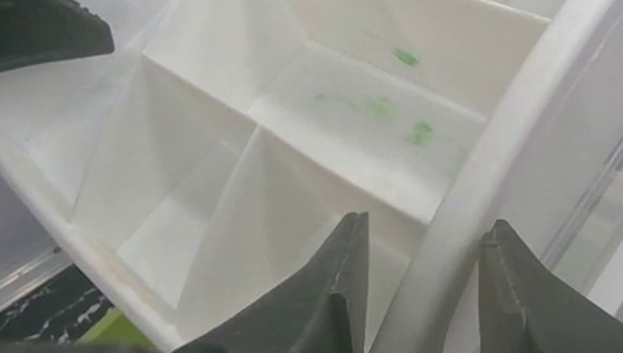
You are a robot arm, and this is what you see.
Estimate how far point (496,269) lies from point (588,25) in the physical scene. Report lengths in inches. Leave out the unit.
2.5
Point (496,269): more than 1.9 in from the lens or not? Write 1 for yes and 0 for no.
1
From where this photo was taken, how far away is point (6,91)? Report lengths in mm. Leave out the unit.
292
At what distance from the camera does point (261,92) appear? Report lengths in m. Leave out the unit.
0.274
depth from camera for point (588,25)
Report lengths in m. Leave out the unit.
0.136
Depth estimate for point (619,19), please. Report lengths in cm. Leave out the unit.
14.5
